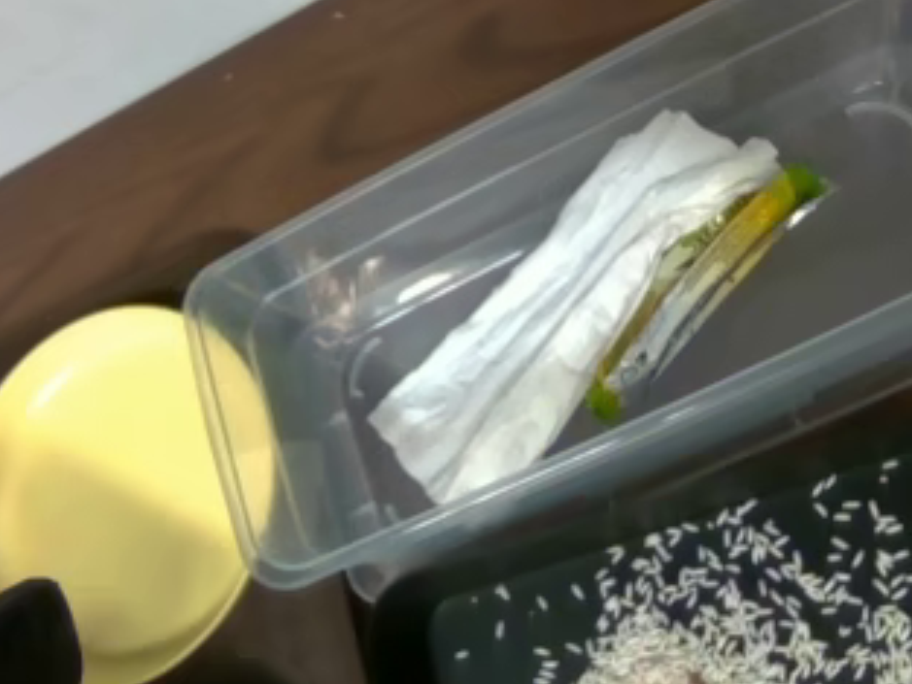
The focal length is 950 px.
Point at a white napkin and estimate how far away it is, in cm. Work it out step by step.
Position in the image: (470, 414)
Endpoints: (418, 475), (723, 139)
Size in the image = sqrt((723 - 418)^2 + (475 - 139)^2) = 454 px
Real size: about 19.4 cm
Depth = focal length * real size / size in the image = 950 * 19.4 / 454 = 40.6 cm
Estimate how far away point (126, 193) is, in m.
0.531
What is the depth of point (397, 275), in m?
0.439
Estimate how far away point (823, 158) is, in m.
0.409
